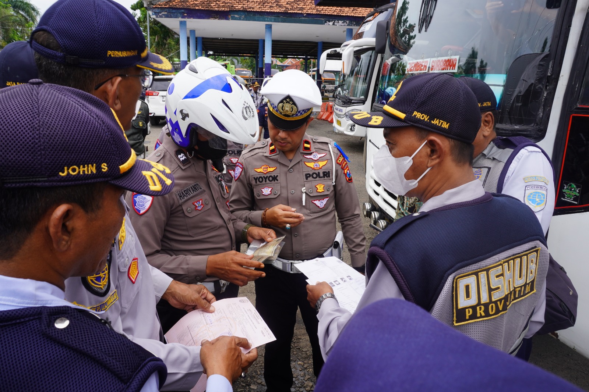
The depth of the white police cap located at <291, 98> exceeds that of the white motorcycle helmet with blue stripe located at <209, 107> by 0.28 m.
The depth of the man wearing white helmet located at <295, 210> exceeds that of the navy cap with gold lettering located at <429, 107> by 0.64 m.
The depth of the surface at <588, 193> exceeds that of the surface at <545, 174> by 0.21 m.
